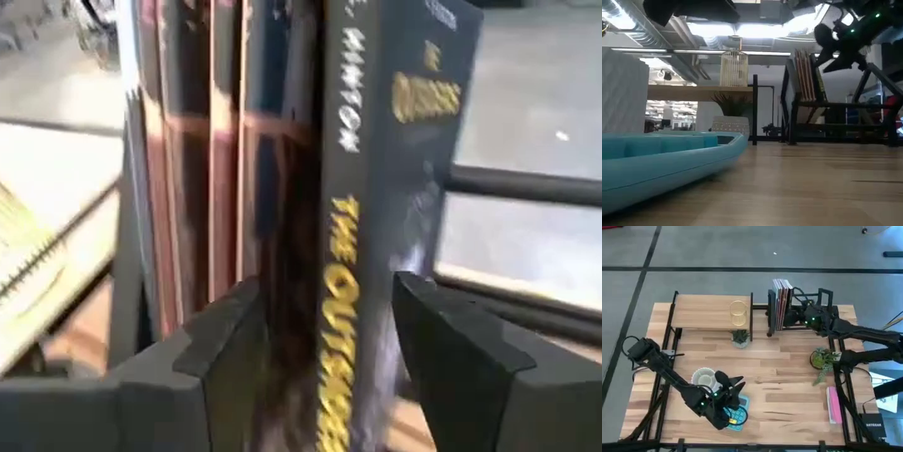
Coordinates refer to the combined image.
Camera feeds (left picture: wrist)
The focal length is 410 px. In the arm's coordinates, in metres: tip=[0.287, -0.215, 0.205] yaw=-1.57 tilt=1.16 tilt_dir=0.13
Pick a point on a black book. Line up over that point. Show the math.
Black book: at (377, 189)
Where the gripper would land: (332, 296)
Error right in the image ≈ 0.017 m
Error up in the image ≈ 0.013 m
Image right, in the arm's axes = (cos(yaw), sin(yaw)) = (cos(-1.57), sin(-1.57)) = (0.001, -1.000)
Image up, in the arm's axes = (-sin(yaw), cos(yaw)) = (1.000, 0.001)
Move = error right × image right + error up × image up = 0.017 × (0.001, -1.000) + 0.013 × (1.000, 0.001) = (0.013, -0.017) m
New position = tip + move = (0.287, -0.215) + (0.013, -0.017) = (0.300, -0.232) m
Distance to move = √(0.013² + (-0.017)²) = 0.021 m
Lined up to begin with (within 0.02 m)? 0.021 ≥ 0.02, so no
